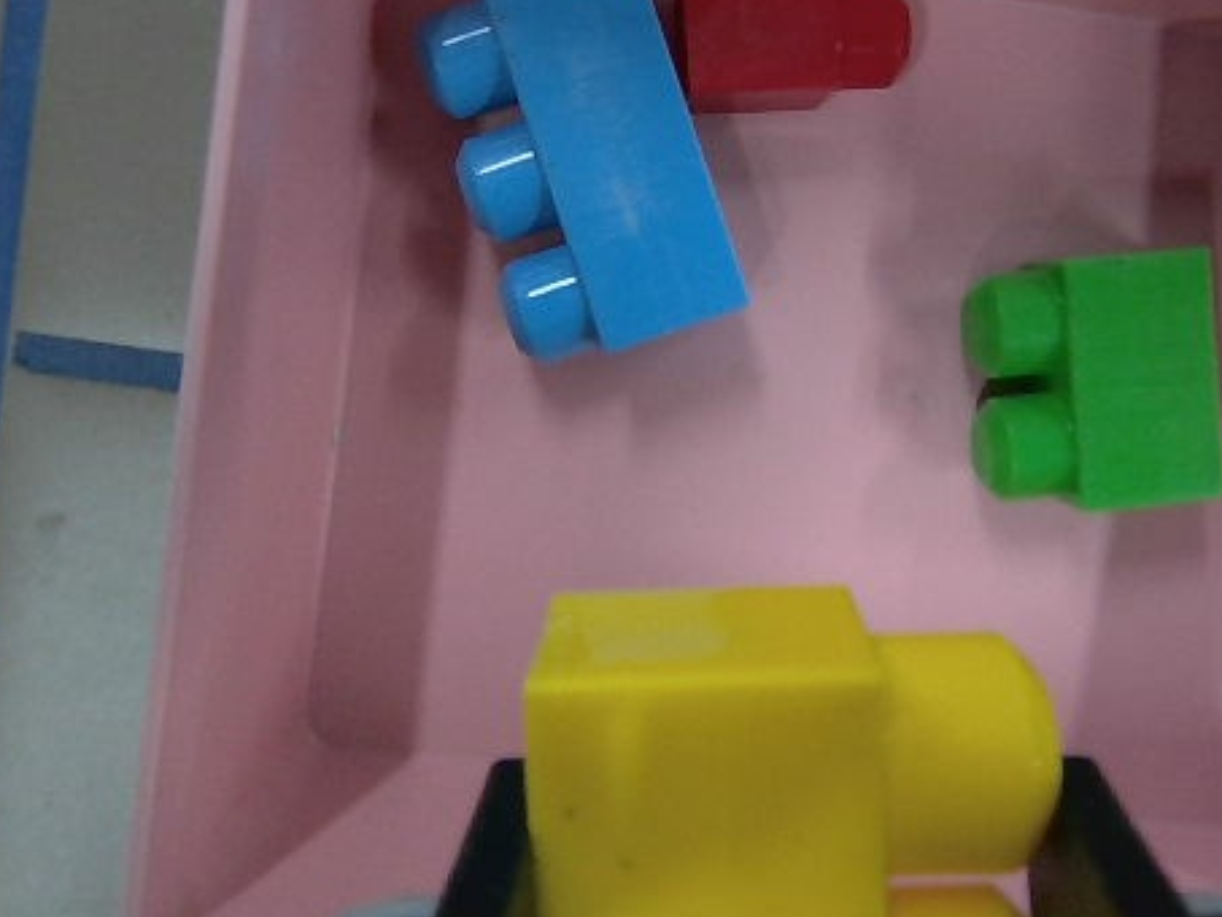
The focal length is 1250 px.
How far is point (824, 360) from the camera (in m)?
0.31
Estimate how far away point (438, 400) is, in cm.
30.1
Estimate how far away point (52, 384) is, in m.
0.30
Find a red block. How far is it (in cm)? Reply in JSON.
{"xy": [775, 33], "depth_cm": 28.0}
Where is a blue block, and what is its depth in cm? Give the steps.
Pixel: (602, 165)
Edge pixels: (462, 190), (690, 114)
Size in the image = √((690 - 462)² + (190 - 114)²) = 240 px
True size ≈ 5.2 cm
Depth = focal length × true size / size in the image = 1250 × 5.2 / 240 = 27.1 cm
